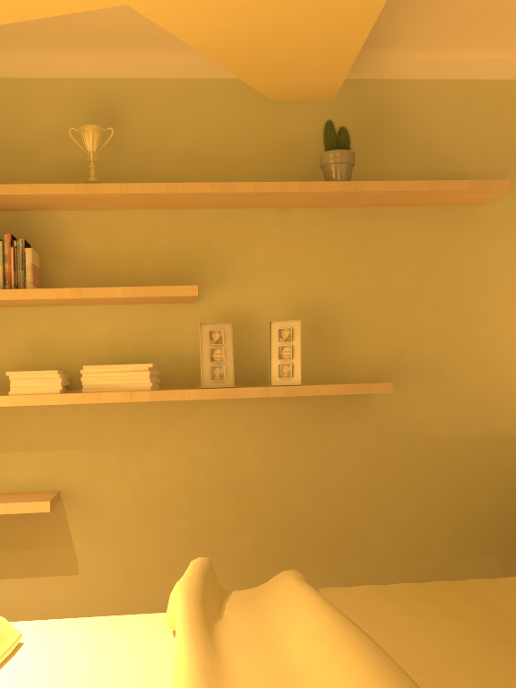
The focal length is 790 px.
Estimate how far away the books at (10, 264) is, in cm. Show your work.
Endpoints: (9, 233), (9, 288)
Real span ~ 22.2 cm
Span in the image = 288 - 233 = 55 px
Distance from the camera = focal length * real span / span in the image = 790 * 22.2 / 55 = 318.9 cm
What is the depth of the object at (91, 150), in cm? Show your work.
Endpoints: (91, 124), (91, 183)
Real span ~ 23.7 cm
Span in the image = 183 - 124 = 59 px
Distance from the camera = focal length * real span / span in the image = 790 * 23.7 / 59 = 317.3 cm
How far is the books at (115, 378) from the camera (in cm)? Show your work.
Endpoints: (80, 378), (159, 376)
Real span ~ 31.2 cm
Span in the image = sqrt((159 - 80)**2 + (378 - 376)**2) = 79 px
Distance from the camera = focal length * real span / span in the image = 790 * 31.2 / 79 = 312.0 cm
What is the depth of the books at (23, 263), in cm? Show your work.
Endpoints: (23, 239), (23, 288)
Real span ~ 19.6 cm
Span in the image = 288 - 239 = 49 px
Distance from the camera = focal length * real span / span in the image = 790 * 19.6 / 49 = 316.0 cm
